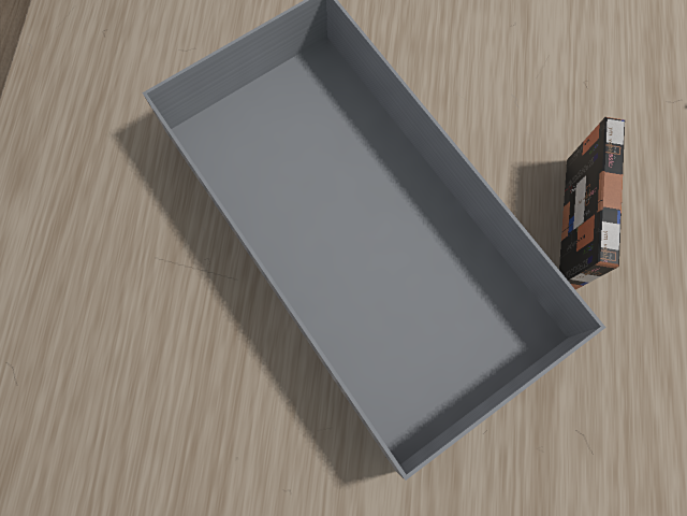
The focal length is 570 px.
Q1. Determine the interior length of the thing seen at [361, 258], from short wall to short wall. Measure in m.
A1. ~0.219 meters.

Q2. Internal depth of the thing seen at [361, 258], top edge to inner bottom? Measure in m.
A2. ~0.038 meters.

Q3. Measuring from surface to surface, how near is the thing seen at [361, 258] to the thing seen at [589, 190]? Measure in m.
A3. ~0.012 meters.

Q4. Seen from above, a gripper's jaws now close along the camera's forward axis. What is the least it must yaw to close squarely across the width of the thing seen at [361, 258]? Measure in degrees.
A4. ~55 deg.

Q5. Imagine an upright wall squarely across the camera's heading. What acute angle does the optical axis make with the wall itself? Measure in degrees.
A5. ~16 deg.

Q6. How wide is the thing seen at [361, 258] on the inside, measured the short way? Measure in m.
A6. ~0.109 meters.

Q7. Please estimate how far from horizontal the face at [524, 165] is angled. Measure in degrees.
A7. ~0 deg.

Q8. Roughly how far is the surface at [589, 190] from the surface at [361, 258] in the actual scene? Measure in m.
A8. ~0.119 meters.

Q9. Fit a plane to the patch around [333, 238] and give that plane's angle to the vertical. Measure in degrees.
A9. ~90 deg.

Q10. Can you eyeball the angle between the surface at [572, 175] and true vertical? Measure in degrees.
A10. ~0 deg.

